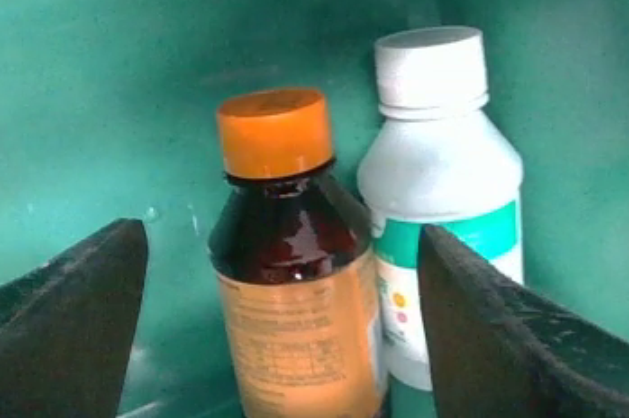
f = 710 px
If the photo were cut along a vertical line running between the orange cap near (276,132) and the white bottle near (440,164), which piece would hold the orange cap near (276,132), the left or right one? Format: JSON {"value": "left"}
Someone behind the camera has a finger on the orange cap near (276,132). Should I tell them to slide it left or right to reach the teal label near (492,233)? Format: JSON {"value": "right"}
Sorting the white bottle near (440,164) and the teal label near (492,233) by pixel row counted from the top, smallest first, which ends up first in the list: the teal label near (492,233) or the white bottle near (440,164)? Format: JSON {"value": "the white bottle"}
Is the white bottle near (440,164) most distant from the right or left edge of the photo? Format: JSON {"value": "left"}
